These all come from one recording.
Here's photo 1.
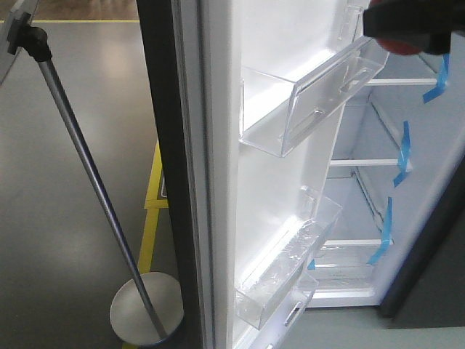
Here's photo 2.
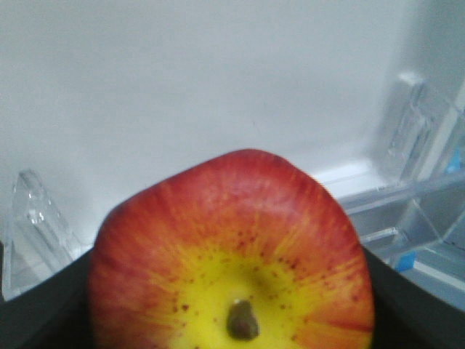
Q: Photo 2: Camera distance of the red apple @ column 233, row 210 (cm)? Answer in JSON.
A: {"answer_cm": 8}
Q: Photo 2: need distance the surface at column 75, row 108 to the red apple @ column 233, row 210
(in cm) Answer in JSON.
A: {"answer_cm": 17}
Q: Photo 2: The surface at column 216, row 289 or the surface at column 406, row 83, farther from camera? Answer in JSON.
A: {"answer": "surface at column 406, row 83"}
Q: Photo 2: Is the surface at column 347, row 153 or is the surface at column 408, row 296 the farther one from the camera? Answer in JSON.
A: {"answer": "surface at column 347, row 153"}
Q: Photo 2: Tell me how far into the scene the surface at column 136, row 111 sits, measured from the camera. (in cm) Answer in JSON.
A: {"answer_cm": 23}
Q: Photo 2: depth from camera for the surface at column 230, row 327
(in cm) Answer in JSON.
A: {"answer_cm": 8}
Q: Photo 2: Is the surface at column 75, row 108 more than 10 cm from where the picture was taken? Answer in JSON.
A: {"answer": true}
